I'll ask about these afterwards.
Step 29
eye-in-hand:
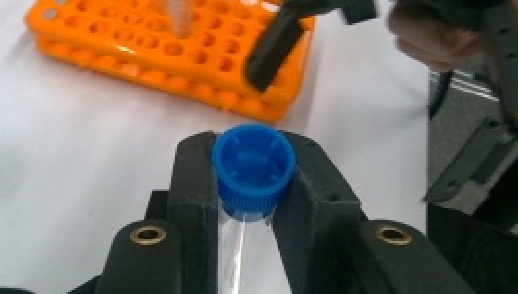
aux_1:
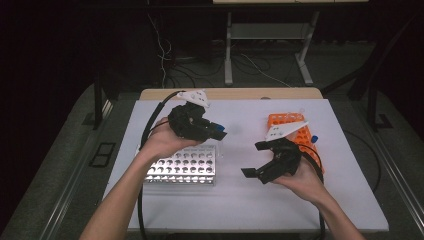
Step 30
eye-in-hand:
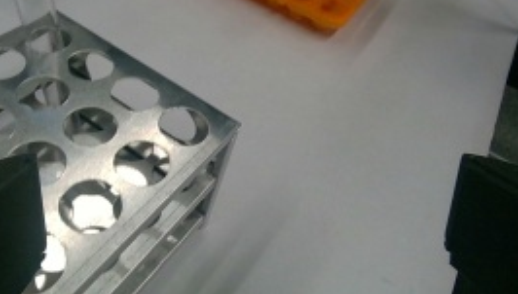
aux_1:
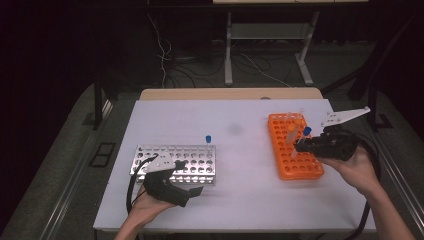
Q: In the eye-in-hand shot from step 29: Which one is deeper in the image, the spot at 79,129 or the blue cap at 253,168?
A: The spot at 79,129.
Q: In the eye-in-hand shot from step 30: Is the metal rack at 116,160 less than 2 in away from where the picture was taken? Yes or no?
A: No.
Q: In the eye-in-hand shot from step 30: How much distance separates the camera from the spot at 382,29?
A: 15.2 in.
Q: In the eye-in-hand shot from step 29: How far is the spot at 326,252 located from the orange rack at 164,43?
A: 11.9 in.
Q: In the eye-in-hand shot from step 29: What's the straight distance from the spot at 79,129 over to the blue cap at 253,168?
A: 11.4 in.
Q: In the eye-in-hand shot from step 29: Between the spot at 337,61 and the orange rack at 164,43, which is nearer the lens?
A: The orange rack at 164,43.
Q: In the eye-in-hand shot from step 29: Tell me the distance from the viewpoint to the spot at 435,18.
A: 8.5 in.
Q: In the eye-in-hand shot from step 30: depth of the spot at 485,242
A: 3.3 in.
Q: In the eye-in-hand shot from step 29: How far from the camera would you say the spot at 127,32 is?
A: 13.8 in.
